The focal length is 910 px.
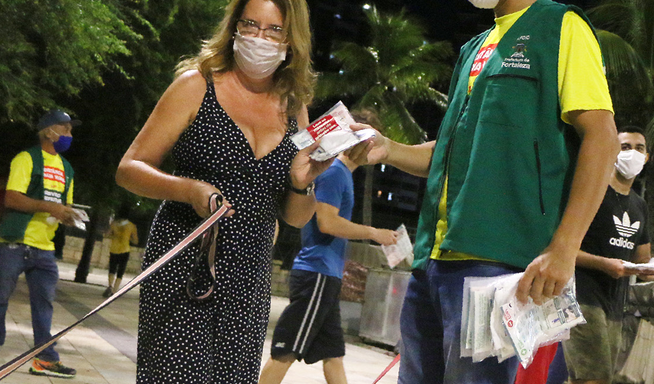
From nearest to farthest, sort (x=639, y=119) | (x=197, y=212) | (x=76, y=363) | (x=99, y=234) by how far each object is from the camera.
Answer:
(x=197, y=212), (x=76, y=363), (x=639, y=119), (x=99, y=234)

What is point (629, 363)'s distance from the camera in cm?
1513

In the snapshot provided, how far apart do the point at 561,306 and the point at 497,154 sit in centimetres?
47

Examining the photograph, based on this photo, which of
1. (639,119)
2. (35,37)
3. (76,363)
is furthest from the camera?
(639,119)

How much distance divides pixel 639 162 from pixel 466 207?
12.2 ft

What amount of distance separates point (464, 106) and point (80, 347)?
7.94 meters

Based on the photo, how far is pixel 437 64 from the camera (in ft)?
124

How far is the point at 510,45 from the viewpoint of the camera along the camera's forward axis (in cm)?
281

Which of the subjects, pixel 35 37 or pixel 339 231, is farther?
pixel 35 37

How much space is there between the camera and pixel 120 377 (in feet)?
26.8

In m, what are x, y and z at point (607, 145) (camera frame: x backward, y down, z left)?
(-2.65, -0.13, -0.79)

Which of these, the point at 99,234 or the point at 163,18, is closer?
the point at 163,18

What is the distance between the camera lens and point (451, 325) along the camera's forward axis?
2.71 metres

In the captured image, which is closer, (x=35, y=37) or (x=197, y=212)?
(x=197, y=212)

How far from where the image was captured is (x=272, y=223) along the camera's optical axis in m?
3.13

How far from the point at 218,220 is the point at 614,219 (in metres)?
3.64

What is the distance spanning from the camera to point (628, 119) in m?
23.7

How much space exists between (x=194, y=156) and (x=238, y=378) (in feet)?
2.47

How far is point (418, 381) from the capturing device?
2941mm

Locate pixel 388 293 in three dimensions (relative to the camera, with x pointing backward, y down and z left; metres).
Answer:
(-15.25, 1.69, -1.02)

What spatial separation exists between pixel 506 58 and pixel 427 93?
34910mm

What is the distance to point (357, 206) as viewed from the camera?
7617 cm

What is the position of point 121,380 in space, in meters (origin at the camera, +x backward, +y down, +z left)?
(-8.01, 1.69, 1.84)
